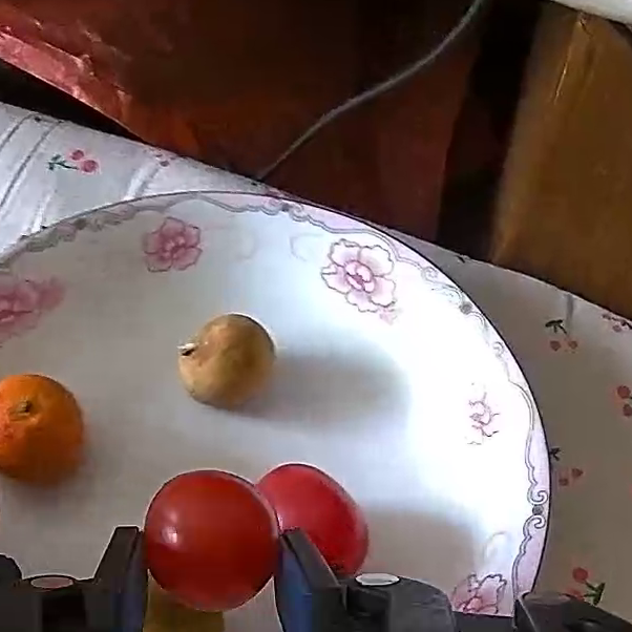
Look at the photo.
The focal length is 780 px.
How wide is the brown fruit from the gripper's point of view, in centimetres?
3.0 centimeters.
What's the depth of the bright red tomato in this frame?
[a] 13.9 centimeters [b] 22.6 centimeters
[a]
